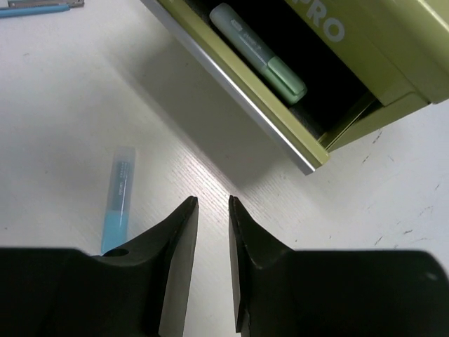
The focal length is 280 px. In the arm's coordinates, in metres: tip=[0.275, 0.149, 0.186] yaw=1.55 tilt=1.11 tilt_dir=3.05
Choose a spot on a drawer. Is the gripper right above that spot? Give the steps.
Drawer: at (345, 104)
Going straight down, the gripper lands at: (197, 218)
Gap right in the picture ≈ 0.139 m
Gap up in the picture ≈ 0.110 m
Picture right, in the arm's axes = (cos(yaw), sin(yaw)) = (cos(1.55), sin(1.55)) = (0.021, 1.000)
Picture up, in the arm's axes = (-sin(yaw), cos(yaw)) = (-1.000, 0.021)
Move = gap right * picture right + gap up * picture up = 0.139 * (0.021, 1.000) + 0.110 * (-1.000, 0.021) = (-0.107, 0.141) m
Goal = tip + move = (0.275, 0.149) + (-0.107, 0.141) = (0.168, 0.290) m
Distance to move = sqrt((-0.107)^2 + 0.141^2) = 0.177 m
Lined up (within 0.02 m)? 0.177 >= 0.02, so no
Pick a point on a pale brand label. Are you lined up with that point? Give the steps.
Pale brand label: at (332, 27)
Going straight down, the gripper lands at: (197, 218)
Gap right in the picture ≈ 0.084 m
Gap up in the picture ≈ 0.129 m
Picture right, in the arm's axes = (cos(yaw), sin(yaw)) = (cos(1.55), sin(1.55)) = (0.021, 1.000)
Picture up, in the arm's axes = (-sin(yaw), cos(yaw)) = (-1.000, 0.021)
Move = gap right * picture right + gap up * picture up = 0.084 * (0.021, 1.000) + 0.129 * (-1.000, 0.021) = (-0.127, 0.087) m
Goal = tip + move = (0.275, 0.149) + (-0.127, 0.087) = (0.148, 0.236) m
Distance to move = sqrt((-0.127)^2 + 0.087^2) = 0.154 m
Lined up (within 0.02 m)? 0.154 >= 0.02, so no
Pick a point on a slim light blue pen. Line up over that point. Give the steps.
Slim light blue pen: at (114, 226)
Going straight down, the gripper lands at: (197, 218)
Gap right in the picture ≈ -0.089 m
Gap up in the picture ≈ -0.010 m
Picture right, in the arm's axes = (cos(yaw), sin(yaw)) = (cos(1.55), sin(1.55)) = (0.021, 1.000)
Picture up, in the arm's axes = (-sin(yaw), cos(yaw)) = (-1.000, 0.021)
Move = gap right * picture right + gap up * picture up = -0.089 * (0.021, 1.000) + (-0.010) * (-1.000, 0.021) = (0.008, -0.089) m
Goal = tip + move = (0.275, 0.149) + (0.008, -0.089) = (0.283, 0.060) m
Distance to move = sqrt(0.008^2 + (-0.089)^2) = 0.089 m
Lined up already (within 0.02 m)? 0.089 >= 0.02, so no
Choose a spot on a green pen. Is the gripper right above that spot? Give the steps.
Green pen: at (285, 82)
Going straight down, the gripper lands at: (197, 218)
Gap right in the picture ≈ 0.071 m
Gap up in the picture ≈ 0.118 m
Picture right, in the arm's axes = (cos(yaw), sin(yaw)) = (cos(1.55), sin(1.55)) = (0.021, 1.000)
Picture up, in the arm's axes = (-sin(yaw), cos(yaw)) = (-1.000, 0.021)
Move = gap right * picture right + gap up * picture up = 0.071 * (0.021, 1.000) + 0.118 * (-1.000, 0.021) = (-0.117, 0.073) m
Goal = tip + move = (0.275, 0.149) + (-0.117, 0.073) = (0.158, 0.222) m
Distance to move = sqrt((-0.117)^2 + 0.073^2) = 0.138 m
Lined up (within 0.02 m)? 0.138 >= 0.02, so no
